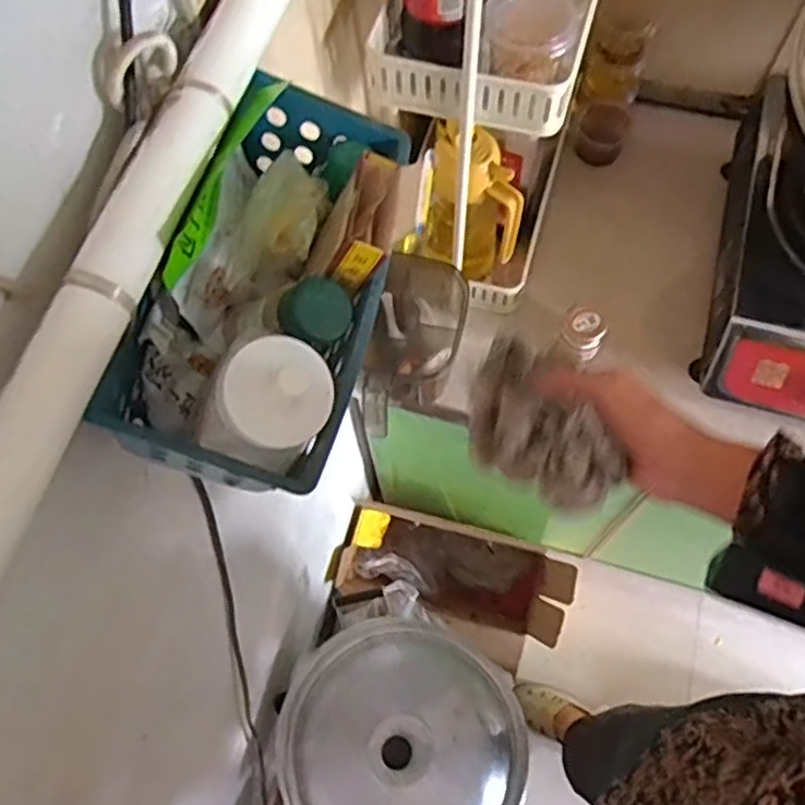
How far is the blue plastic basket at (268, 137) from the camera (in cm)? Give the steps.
Endpoints: (346, 109), (190, 472)
True size ≈ 22.9 cm
Apparent size = √((346 − 190)² + (472 − 109)²) = 395 px
Focal length ≈ 720 px
Depth = focal length × true size ÷ apparent size = 720 × 22.9 ÷ 395 = 41.7 cm
